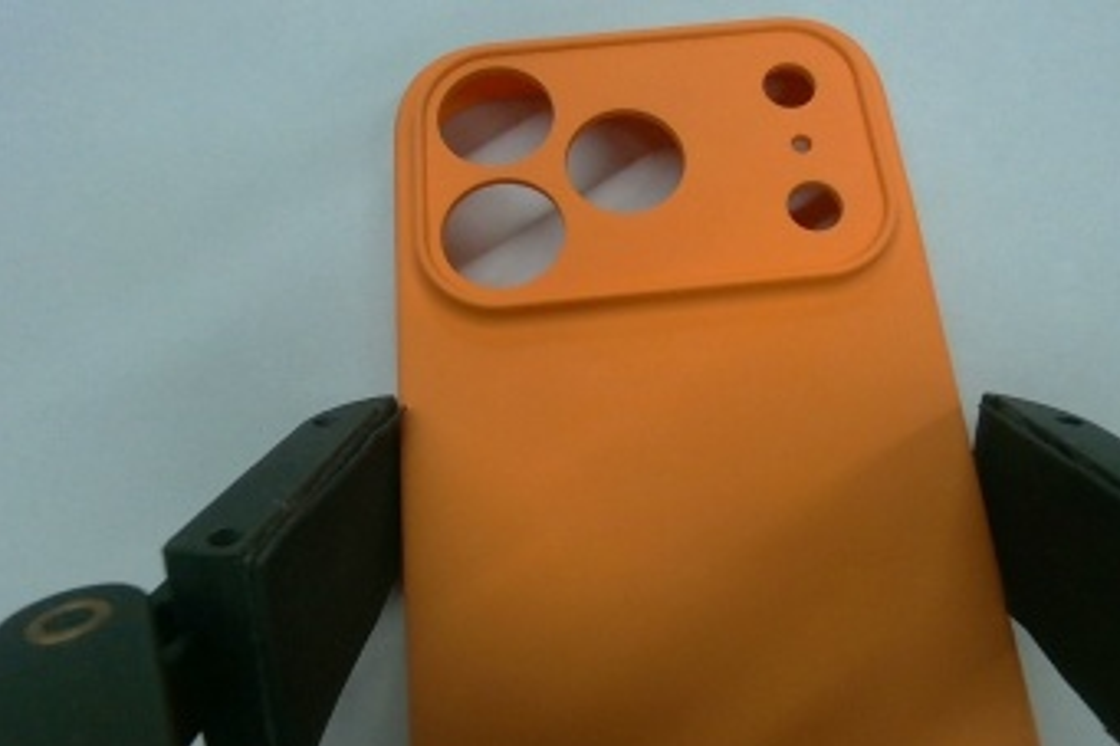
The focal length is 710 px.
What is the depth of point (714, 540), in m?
0.082
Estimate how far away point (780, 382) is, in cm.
8.5
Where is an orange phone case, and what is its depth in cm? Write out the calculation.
Location: (711, 616)
Opposite edges: (406, 422), (957, 402)
Apparent span = sqrt((957 - 406)^2 + (422 - 402)^2) = 551 px
Real span: about 6.7 cm
Depth = focal length * real span / apparent span = 710 * 6.7 / 551 = 8.6 cm
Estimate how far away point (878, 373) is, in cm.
8.6
